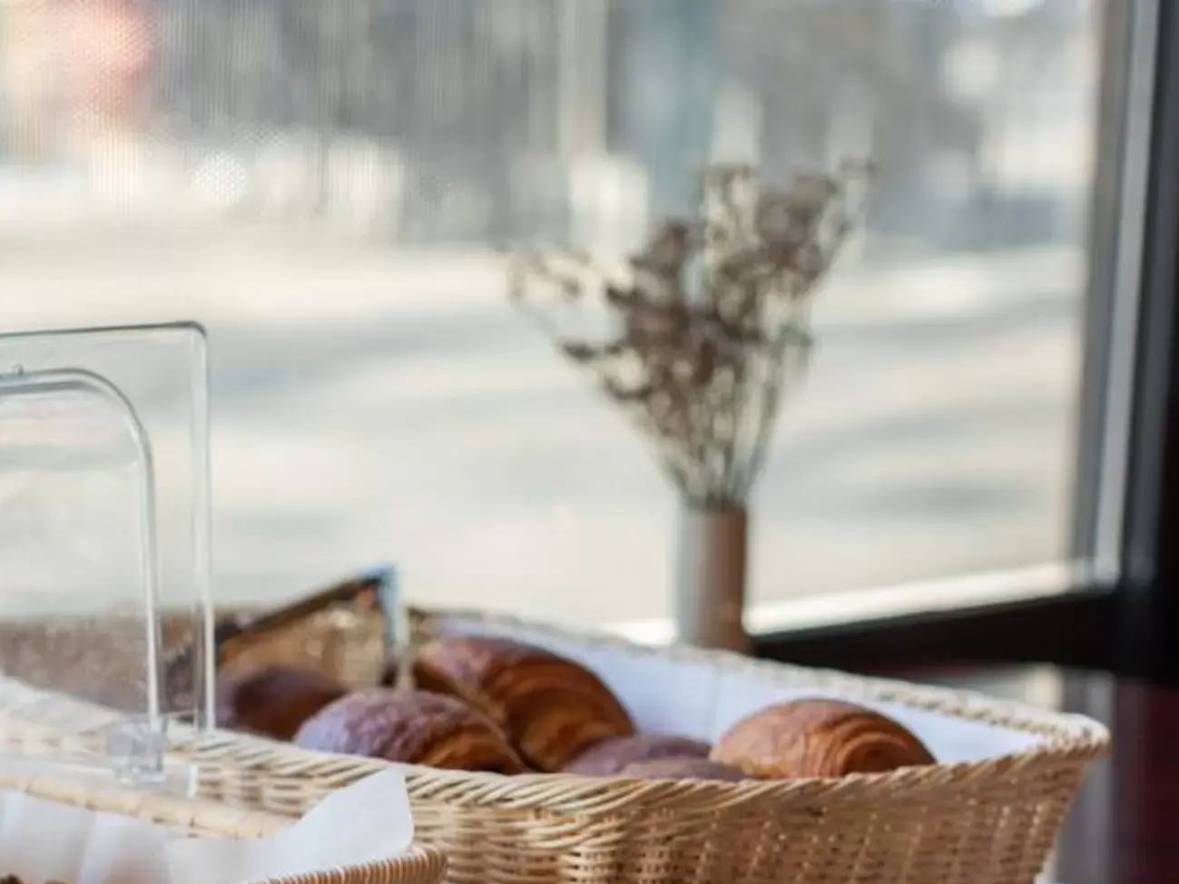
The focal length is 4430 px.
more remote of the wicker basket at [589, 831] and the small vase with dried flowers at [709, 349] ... small vase with dried flowers
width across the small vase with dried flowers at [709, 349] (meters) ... 0.16
